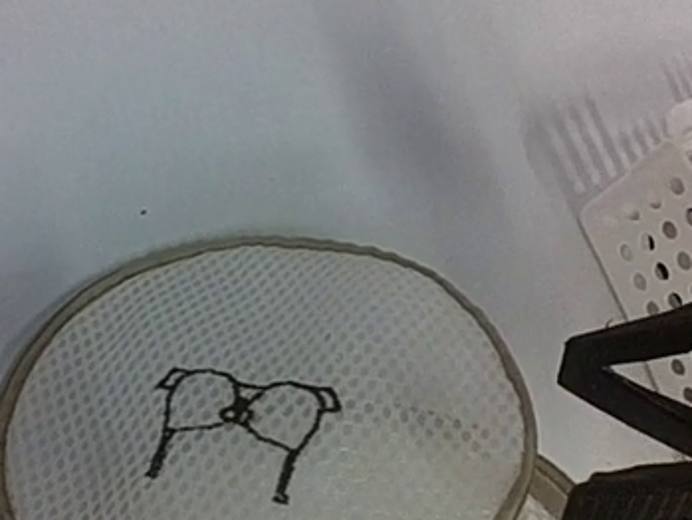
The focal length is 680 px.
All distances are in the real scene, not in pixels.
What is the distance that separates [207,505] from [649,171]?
0.23 metres

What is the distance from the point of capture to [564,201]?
329 millimetres

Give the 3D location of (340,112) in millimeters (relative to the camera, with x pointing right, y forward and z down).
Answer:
(-2, 300, -66)

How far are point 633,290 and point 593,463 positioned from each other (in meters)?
0.08

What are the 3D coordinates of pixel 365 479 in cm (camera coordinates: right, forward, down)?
(0.6, 17.2, 5.7)

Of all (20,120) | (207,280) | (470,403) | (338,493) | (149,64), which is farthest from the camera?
(149,64)

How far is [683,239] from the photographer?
0.27 m

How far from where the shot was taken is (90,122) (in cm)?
25.9

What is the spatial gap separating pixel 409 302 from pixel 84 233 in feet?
0.41

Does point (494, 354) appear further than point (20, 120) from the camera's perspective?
No

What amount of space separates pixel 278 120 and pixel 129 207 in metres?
0.08

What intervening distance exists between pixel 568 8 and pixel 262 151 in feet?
0.76

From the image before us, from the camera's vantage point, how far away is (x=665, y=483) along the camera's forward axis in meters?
0.13

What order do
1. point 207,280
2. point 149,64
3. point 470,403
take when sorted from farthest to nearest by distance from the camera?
1. point 149,64
2. point 207,280
3. point 470,403

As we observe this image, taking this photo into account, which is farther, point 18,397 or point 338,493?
point 18,397

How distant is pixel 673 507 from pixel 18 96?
0.876ft

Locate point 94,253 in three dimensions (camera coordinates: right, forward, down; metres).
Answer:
(-0.094, 0.242, -0.003)

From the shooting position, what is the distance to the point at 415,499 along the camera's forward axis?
16.9cm

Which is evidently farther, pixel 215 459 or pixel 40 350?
pixel 40 350

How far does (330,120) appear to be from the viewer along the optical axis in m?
0.30

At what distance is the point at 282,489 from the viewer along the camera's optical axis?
0.17 meters

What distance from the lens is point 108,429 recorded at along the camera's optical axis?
18.4 centimetres

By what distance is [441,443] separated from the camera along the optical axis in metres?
0.18
